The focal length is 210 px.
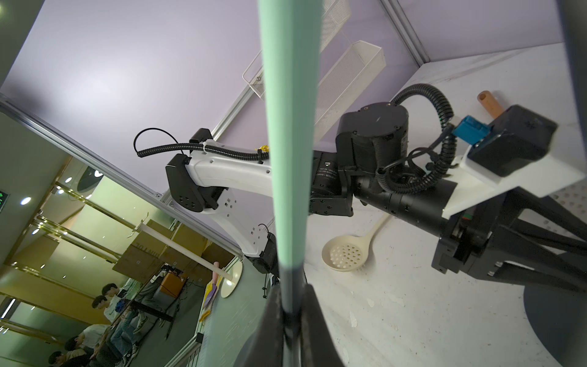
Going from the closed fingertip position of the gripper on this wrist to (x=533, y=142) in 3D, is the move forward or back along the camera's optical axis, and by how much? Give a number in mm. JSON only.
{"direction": "forward", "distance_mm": 24}

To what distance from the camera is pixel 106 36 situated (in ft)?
1.98

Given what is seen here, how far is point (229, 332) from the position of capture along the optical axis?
67.2cm

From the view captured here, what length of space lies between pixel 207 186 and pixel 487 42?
756mm

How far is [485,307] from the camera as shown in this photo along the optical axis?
0.27m

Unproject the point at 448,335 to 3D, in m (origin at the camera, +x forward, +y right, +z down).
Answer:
(0.283, 0.218, 0.200)

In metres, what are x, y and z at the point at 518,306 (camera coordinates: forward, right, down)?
(0.251, 0.279, 0.146)

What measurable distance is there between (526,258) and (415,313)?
220 millimetres

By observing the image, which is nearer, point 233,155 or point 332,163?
point 332,163

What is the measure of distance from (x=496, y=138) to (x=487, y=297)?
0.862 ft

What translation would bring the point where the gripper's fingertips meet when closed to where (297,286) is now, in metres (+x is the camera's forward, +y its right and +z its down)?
(-0.027, 0.002, -0.017)

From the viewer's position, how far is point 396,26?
697 mm

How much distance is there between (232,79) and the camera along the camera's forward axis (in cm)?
69.2

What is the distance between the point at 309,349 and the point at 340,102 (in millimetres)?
629

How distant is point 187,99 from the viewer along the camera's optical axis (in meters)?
0.69

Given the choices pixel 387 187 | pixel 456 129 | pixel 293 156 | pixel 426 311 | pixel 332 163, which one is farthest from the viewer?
pixel 426 311

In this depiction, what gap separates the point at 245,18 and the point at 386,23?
0.47m

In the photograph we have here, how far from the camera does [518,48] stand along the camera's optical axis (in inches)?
18.85

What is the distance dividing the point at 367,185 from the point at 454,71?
0.57 meters

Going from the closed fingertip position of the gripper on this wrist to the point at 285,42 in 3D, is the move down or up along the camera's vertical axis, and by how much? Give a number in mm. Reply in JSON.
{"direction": "up", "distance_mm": 72}

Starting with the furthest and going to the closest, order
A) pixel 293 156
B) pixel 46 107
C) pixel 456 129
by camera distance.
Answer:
pixel 46 107
pixel 456 129
pixel 293 156

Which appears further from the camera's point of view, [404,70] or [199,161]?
[404,70]

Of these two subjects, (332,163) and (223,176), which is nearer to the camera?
(332,163)

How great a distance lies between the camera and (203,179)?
1.106ft

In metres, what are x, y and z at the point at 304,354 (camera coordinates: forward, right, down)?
(0.063, 0.004, 0.050)

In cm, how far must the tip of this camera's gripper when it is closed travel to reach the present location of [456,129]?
15.5

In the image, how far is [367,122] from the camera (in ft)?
0.68
